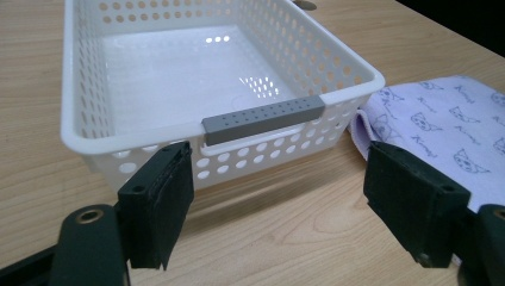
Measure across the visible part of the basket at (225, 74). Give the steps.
Real size ≈ 19.0 cm
Edges: (62, 94), (368, 94)
Apparent size = 368 − 62 = 306 px
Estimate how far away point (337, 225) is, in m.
0.199
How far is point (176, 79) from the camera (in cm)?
29.4
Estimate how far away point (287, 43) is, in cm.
28.9
